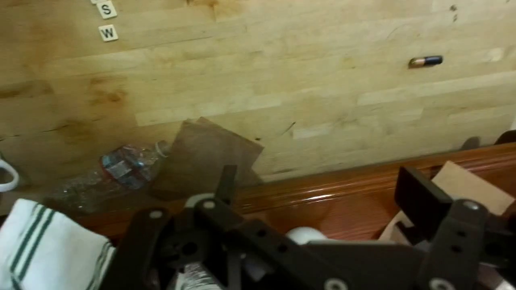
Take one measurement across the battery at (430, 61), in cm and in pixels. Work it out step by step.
Actual size ≈ 5.7 cm
Endpoints: (408, 63), (443, 60)
Apparent size = √((443 - 408)² + (63 - 60)²) = 35 px
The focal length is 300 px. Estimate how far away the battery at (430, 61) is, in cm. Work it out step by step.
Distance = focal length × actual size / apparent size = 300 × 5.7 / 35 = 48.9 cm
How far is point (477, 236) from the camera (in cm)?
8.9
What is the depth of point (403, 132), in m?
0.56
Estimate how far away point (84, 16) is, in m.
0.38
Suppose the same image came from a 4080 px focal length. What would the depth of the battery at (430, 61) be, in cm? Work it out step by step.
Distance = focal length × actual size / apparent size = 4080 × 5.7 / 35 = 664.5 cm
